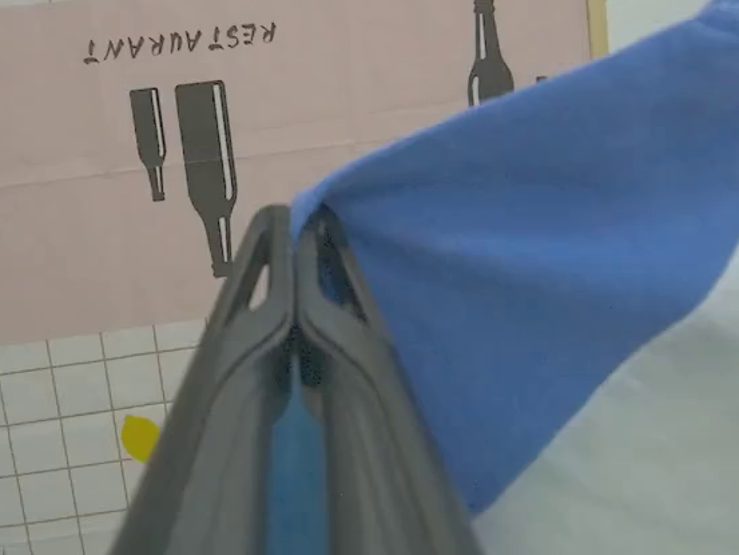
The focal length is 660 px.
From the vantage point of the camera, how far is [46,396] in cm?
59.3

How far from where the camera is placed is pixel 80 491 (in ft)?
2.048

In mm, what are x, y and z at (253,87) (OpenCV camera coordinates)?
(-102, -169, 557)

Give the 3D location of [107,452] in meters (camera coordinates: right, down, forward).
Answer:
(-0.248, 0.167, 0.618)

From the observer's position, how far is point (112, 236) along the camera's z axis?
0.565 m

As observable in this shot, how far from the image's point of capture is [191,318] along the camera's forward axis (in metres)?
0.600

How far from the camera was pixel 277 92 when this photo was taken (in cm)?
56.3

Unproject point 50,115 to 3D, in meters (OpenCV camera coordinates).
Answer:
(-0.279, -0.140, 0.526)

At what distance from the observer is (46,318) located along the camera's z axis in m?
0.574

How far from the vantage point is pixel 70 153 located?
0.539m

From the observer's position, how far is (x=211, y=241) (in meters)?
0.584

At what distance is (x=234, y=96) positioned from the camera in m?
0.556
